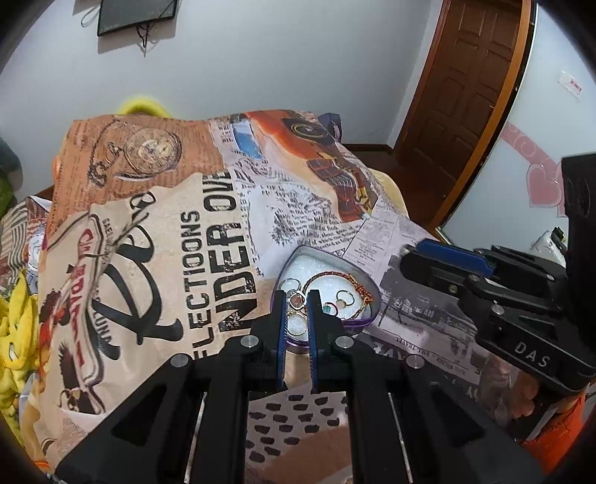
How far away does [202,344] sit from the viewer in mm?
168

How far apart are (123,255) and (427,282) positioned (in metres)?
0.266

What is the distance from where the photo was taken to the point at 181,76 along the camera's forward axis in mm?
844

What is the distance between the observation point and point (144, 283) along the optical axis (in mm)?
183

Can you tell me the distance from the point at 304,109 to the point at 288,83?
0.780 feet

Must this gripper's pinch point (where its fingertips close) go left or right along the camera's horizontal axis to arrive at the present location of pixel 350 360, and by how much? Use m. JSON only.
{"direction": "right", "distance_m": 0.018}

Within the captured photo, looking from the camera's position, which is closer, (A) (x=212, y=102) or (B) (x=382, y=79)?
(A) (x=212, y=102)

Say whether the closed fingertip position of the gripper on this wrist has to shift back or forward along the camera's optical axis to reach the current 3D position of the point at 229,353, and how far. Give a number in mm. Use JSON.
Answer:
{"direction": "back", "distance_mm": 60}

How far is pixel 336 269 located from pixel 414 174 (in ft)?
6.620

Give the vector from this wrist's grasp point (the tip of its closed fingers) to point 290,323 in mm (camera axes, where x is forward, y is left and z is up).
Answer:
(52, 6, -35)

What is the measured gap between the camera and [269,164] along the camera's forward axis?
0.475m

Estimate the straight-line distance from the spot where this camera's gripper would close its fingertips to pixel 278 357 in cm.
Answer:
5.8

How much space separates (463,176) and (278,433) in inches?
50.09

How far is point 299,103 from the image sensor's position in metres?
1.332

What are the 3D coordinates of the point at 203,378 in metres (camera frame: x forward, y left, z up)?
(0.062, 0.032, -0.047)

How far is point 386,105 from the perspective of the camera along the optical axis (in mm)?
1658

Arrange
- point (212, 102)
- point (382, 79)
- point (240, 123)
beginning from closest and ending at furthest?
point (240, 123) < point (212, 102) < point (382, 79)

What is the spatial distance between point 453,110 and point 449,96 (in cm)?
12.6

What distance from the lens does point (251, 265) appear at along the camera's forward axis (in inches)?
9.04

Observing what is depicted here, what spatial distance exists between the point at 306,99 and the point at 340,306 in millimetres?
1503

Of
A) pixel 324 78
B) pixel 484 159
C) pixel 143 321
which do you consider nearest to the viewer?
pixel 143 321

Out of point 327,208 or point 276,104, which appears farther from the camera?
point 276,104

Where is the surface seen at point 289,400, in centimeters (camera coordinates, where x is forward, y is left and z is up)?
(15.2, 0.8, -12.9)

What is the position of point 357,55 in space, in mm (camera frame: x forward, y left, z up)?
(1182, -414, 1296)

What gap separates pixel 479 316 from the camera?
0.252ft

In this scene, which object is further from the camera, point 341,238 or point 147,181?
point 147,181

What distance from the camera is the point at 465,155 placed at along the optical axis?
1.324 meters
